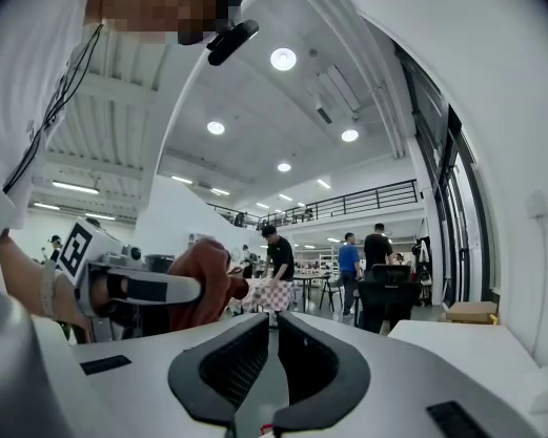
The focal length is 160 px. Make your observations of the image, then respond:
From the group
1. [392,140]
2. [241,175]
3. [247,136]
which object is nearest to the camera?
[392,140]

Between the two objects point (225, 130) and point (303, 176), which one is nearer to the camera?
point (225, 130)

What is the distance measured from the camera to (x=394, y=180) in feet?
14.79

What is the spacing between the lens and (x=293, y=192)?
23.017 feet

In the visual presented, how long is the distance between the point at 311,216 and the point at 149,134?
19.153ft

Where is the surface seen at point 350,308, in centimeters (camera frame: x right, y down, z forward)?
(171.2, 194.2, 298.0)

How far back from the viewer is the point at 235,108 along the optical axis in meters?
4.25

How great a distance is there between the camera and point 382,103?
3150 millimetres

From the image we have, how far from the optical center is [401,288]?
0.95 m

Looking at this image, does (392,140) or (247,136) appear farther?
(247,136)

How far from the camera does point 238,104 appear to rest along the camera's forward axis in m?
4.13

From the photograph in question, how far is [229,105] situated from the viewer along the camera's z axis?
163.39 inches

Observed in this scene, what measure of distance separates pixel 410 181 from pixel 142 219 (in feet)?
27.07

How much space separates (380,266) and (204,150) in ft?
21.95

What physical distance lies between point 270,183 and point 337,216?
339.0 cm

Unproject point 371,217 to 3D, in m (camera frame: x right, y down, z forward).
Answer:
(3.236, -0.084, 4.811)

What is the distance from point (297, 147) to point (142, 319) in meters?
6.18

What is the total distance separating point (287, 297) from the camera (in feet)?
7.72

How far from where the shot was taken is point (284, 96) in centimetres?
385.5

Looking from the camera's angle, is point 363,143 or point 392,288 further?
point 363,143

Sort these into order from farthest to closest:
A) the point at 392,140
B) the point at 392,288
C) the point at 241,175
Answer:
the point at 241,175, the point at 392,140, the point at 392,288

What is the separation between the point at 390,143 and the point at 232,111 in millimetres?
5039

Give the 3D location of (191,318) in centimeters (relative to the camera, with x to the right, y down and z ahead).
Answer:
(-8.7, 10.4, 13.7)
